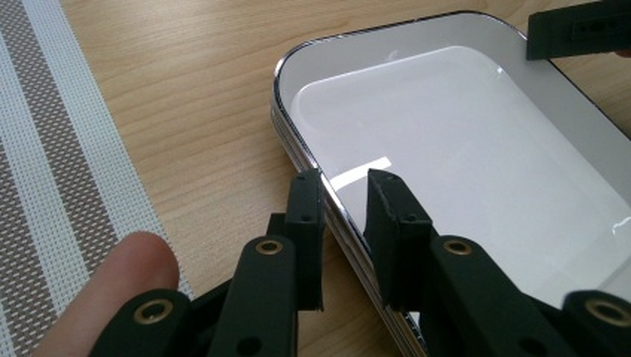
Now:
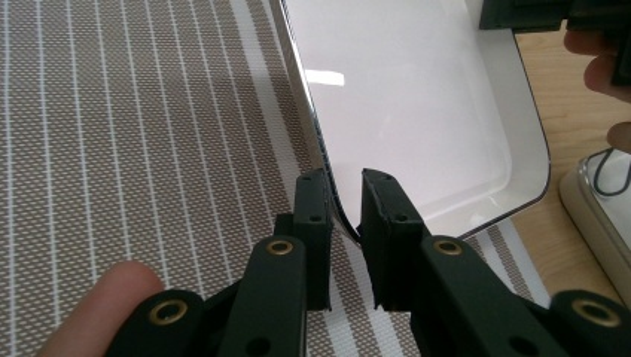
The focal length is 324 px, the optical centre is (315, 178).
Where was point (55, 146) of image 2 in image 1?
out of view
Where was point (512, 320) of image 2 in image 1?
on the gripper
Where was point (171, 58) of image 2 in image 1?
out of view
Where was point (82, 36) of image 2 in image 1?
out of view
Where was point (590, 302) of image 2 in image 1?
on the gripper
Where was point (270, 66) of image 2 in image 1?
out of view
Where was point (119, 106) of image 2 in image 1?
out of view
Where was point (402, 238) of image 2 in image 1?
on the gripper
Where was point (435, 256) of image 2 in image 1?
on the gripper
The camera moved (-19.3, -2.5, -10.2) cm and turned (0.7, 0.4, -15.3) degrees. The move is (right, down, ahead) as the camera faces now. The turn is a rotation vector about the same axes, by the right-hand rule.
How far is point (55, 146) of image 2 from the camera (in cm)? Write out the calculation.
Same point in image 1: out of view, so can't triangulate
Depth by eye ~ 14.3 cm
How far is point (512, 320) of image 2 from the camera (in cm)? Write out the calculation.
Same point in image 1: it moves with the camera, so can't triangulate
Depth by eye ~ 5.0 cm
